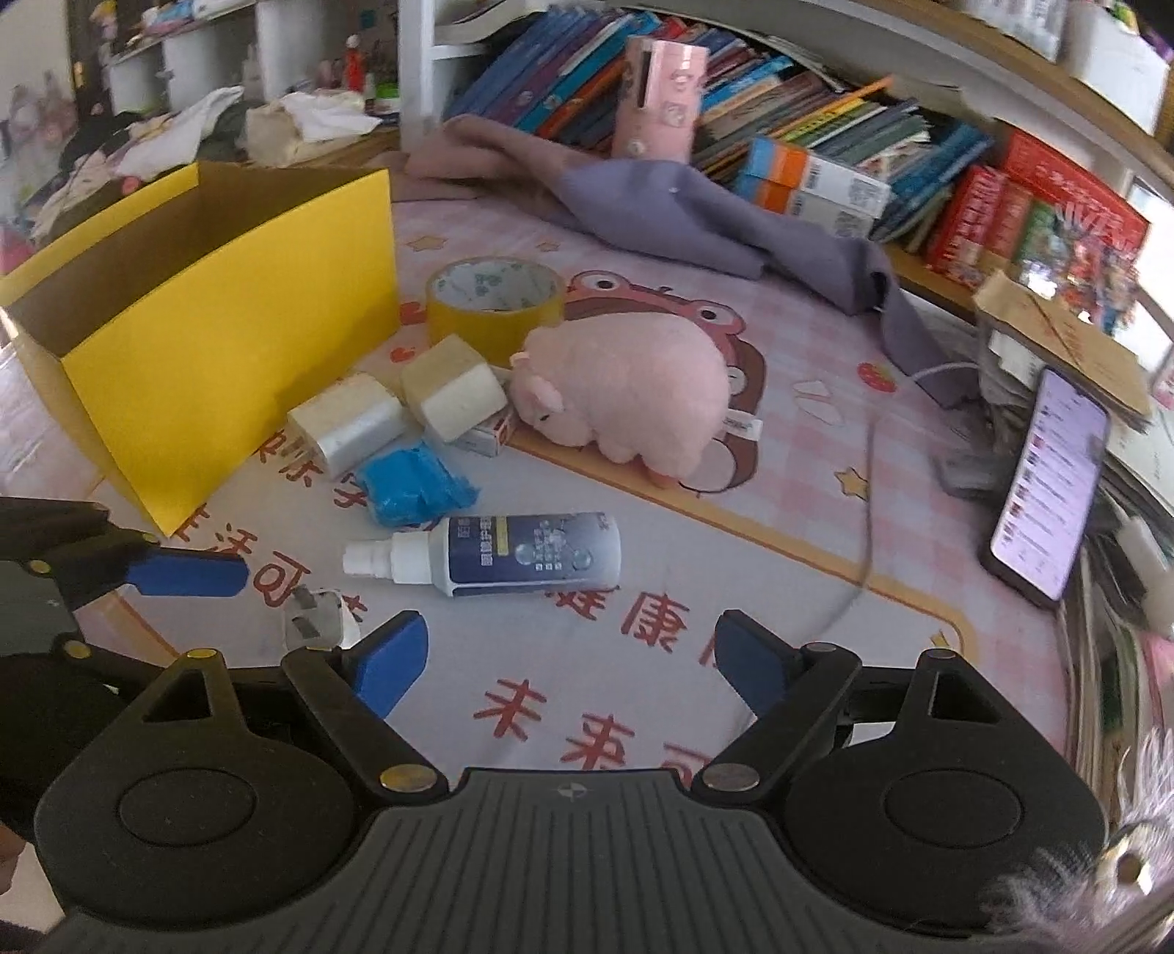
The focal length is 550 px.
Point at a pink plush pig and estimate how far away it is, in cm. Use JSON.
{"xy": [642, 382], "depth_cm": 24.2}
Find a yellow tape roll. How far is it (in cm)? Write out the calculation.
Pixel: (511, 293)
Endpoints: (426, 312), (562, 312)
Size in pixels = 562 - 426 = 136 px
Actual size: about 8.3 cm
Depth = focal length * actual size / size in pixels = 550 * 8.3 / 136 = 33.6 cm
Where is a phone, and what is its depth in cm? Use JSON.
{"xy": [1033, 548], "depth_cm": 24.8}
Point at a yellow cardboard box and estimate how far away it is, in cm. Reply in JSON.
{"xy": [169, 329], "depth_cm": 18.8}
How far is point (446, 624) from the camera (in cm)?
22.2
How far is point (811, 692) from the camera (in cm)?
7.7
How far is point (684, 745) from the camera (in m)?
0.196
